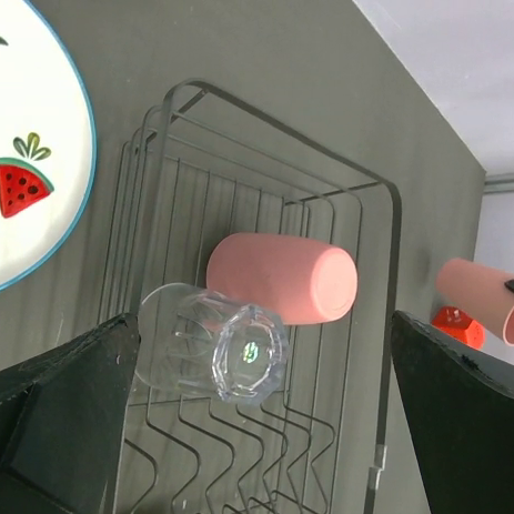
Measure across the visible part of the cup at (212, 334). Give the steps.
True size ≈ 6.5 cm
Edges: (204, 395), (219, 294)
Size in the image = √((219 - 204)² + (395 - 294)²) = 102 px
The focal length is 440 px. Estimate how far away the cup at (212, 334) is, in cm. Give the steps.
Depth = focal length × true size / size in the image = 440 × 6.5 / 102 = 28.0 cm
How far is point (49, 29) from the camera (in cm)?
27.4
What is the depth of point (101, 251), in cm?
32.2
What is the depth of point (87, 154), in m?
0.293
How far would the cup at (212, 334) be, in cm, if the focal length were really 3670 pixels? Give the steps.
Depth = focal length × true size / size in the image = 3670 × 6.5 / 102 = 233.9 cm
